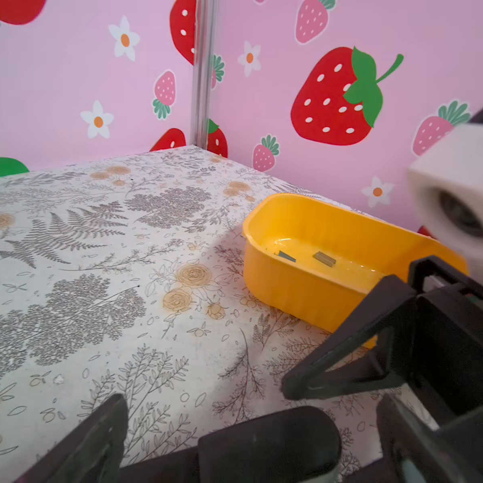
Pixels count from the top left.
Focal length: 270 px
Q: from the fingertips, is the yellow tray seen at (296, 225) under 70 cm away
True or false?
A: True.
